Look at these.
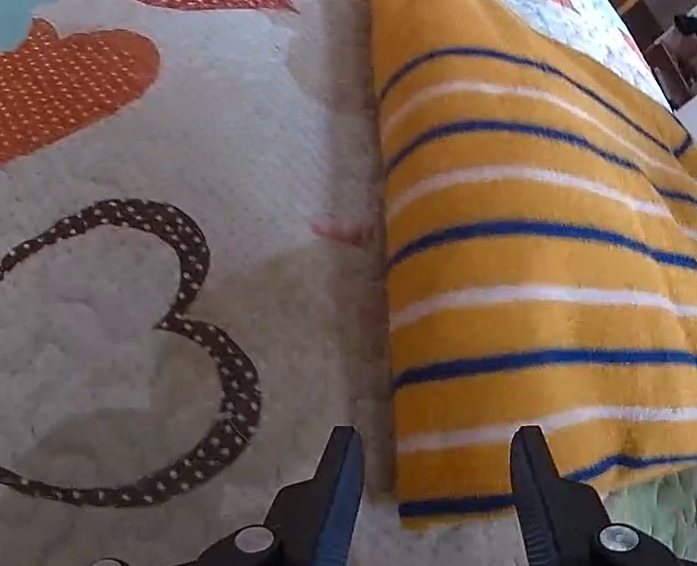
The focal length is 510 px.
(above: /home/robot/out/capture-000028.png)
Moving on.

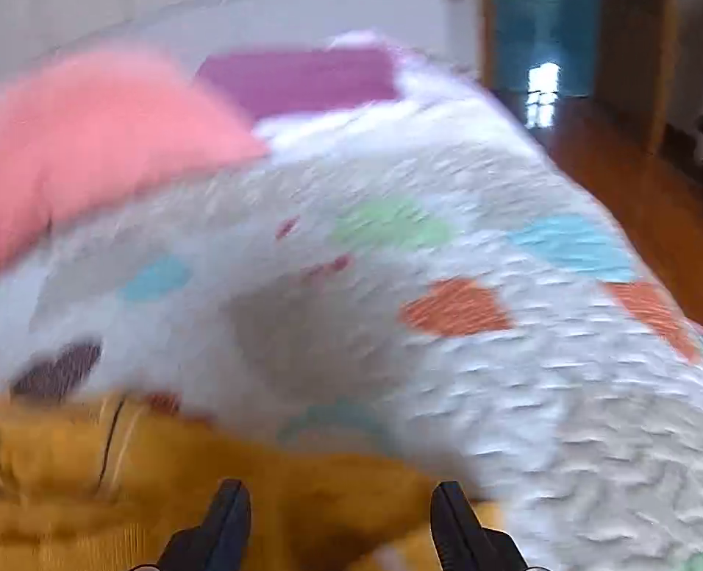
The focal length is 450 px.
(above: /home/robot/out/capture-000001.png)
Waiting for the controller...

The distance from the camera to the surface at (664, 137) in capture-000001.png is one hundred seventy-nine centimetres.
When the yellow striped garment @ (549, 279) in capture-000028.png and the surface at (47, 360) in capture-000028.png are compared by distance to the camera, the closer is the surface at (47, 360) in capture-000028.png.
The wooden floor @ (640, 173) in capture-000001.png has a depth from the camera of one hundred fifty-nine centimetres.
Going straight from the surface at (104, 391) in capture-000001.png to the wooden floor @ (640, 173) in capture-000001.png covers two hundred centimetres.
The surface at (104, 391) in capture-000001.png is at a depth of twenty-three centimetres.
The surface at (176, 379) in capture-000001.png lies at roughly twenty-three centimetres from the camera.
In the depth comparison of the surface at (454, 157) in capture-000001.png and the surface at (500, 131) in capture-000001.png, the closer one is the surface at (454, 157) in capture-000001.png.
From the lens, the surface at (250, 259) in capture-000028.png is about eighteen centimetres away.
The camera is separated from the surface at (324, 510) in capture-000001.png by fourteen centimetres.
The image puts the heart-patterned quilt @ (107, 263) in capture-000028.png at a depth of sixteen centimetres.
